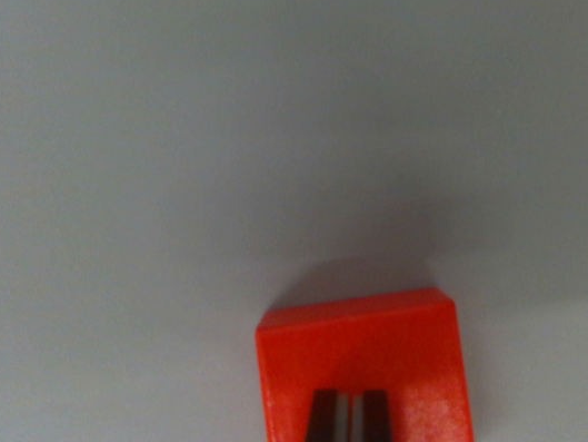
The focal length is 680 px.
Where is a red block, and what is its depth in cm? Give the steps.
Position in the image: (394, 342)
Opposite edges: (262, 390), (461, 363)
Size in pixels = sqrt((461 - 262)^2 + (390 - 363)^2) = 201 px
Real size ≈ 4.4 cm
Distance = focal length * real size / size in pixels = 680 * 4.4 / 201 = 14.9 cm
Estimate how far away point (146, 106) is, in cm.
16.5
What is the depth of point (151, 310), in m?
0.166
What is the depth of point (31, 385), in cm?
16.4
